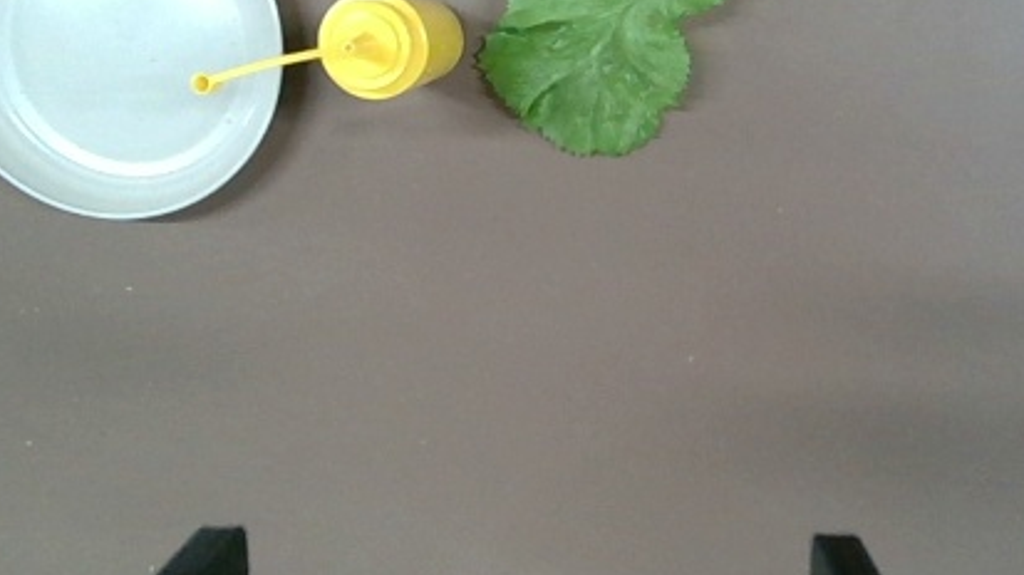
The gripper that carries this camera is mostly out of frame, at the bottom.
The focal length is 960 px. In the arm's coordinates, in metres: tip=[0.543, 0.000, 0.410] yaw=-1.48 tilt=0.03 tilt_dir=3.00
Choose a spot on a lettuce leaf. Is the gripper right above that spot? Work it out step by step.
Lettuce leaf: pixel (586, 53)
Spot straight below the gripper: (581, 205)
Gap right in the picture ≈ 0.005 m
Gap up in the picture ≈ 0.089 m
Picture right, in the arm's axes = (cos(yaw), sin(yaw)) = (cos(-1.48), sin(-1.48)) = (0.091, -0.996)
Picture up, in the arm's axes = (-sin(yaw), cos(yaw)) = (0.996, 0.091)
Move = gap right × picture right + gap up × picture up = 0.005 × (0.091, -0.996) + 0.089 × (0.996, 0.091) = (0.089, 0.003) m
Goal = tip + move = (0.543, 0.000) + (0.089, 0.003) = (0.632, 0.003) m
Length of the move = √(0.089² + 0.003²) = 0.089 m
Lined up (within 0.02 m)? 0.089 ≥ 0.02, so no
